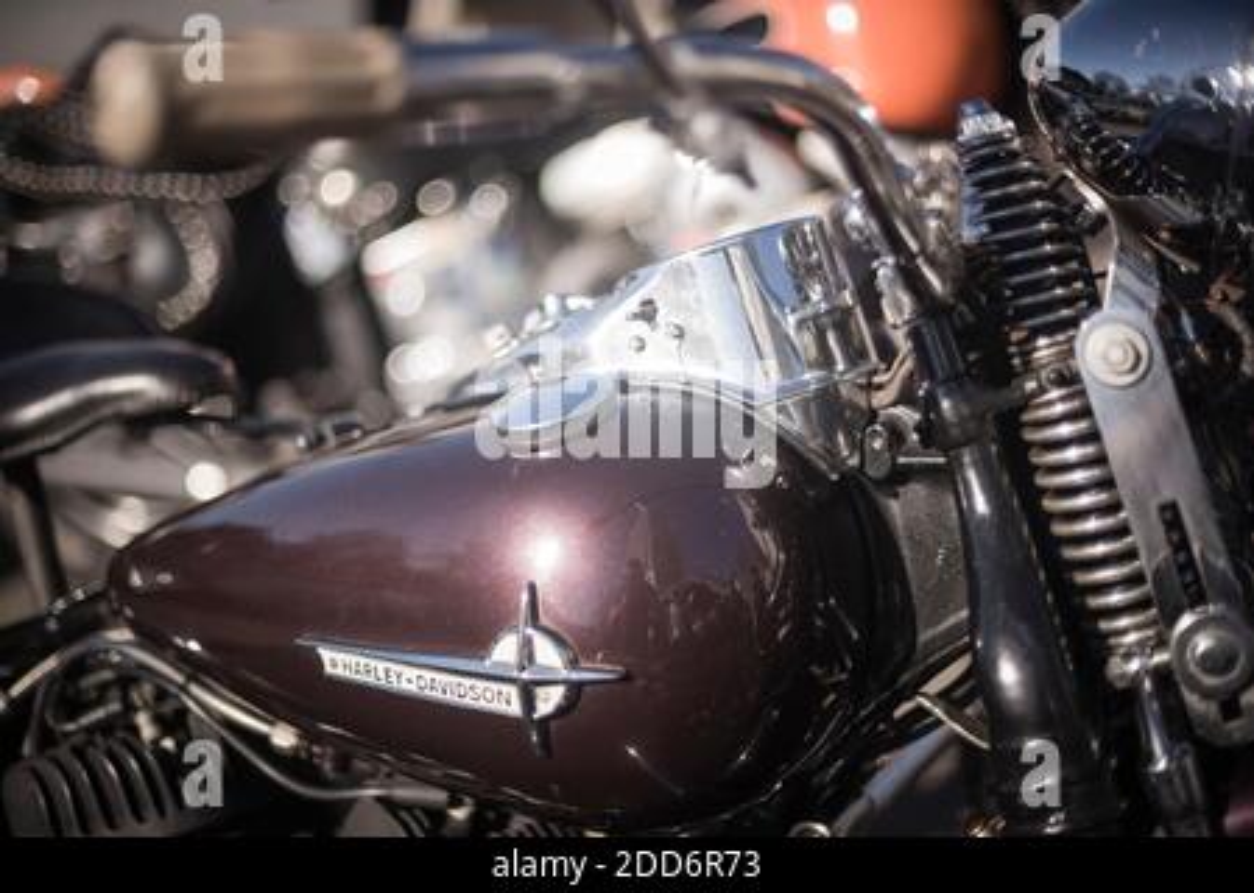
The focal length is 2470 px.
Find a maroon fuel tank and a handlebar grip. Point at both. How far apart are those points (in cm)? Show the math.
Maroon fuel tank: pixel (565, 565), depth: about 151.0 cm
Handlebar grip: pixel (244, 96), depth: about 111.9 cm
Difference across the image: about 26.8 cm
Depth difference = 151.0 - 111.9 = 39.1 cm
Distance = sqrt(difference across the image^2 + depth difference^2) = sqrt(26.8^2 + 39.1^2) = 47.4 cm
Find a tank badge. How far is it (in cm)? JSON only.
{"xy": [487, 682], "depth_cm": 153.8}
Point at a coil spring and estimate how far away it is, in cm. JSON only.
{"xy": [1065, 403], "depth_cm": 147.2}
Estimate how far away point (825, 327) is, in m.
1.536
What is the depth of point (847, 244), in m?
1.564
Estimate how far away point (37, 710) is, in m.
1.877
